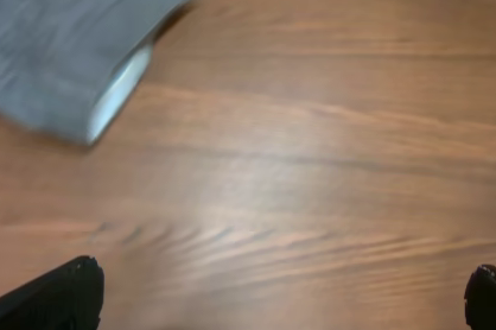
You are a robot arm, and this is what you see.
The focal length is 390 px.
jaw alignment to the grey shorts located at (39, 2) (mm) = 227 left, 33 up
the grey shorts ahead of fingertips along the gripper's pointing direction (mm) = 300
